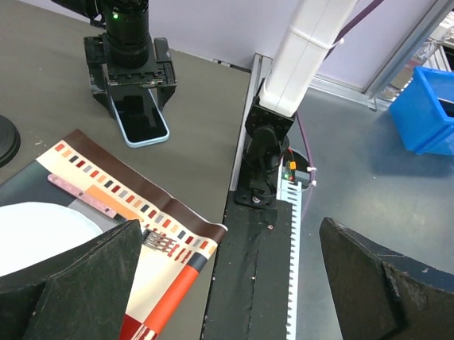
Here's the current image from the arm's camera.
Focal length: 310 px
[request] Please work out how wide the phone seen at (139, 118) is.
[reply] around 7.5 cm
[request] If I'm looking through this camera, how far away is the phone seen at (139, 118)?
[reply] around 54.8 cm
